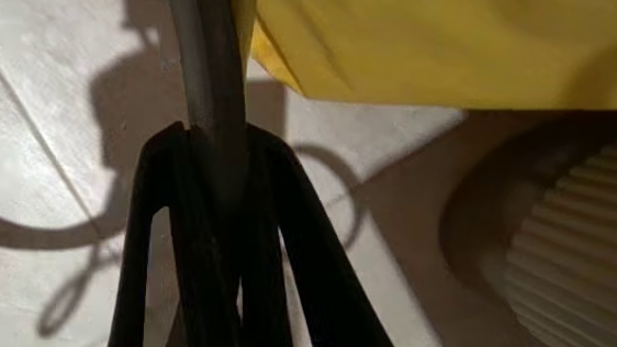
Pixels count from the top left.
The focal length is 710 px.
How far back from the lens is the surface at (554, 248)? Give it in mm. It's roughly 431mm from the lens.
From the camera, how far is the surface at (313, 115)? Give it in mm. That's 528mm.
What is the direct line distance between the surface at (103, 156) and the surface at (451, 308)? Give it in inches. It's about 11.5in.
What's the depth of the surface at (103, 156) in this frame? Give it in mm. The surface at (103, 156) sits about 490mm away.
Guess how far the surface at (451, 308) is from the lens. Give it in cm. That's 57.9cm.
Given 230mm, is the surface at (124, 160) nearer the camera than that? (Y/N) N
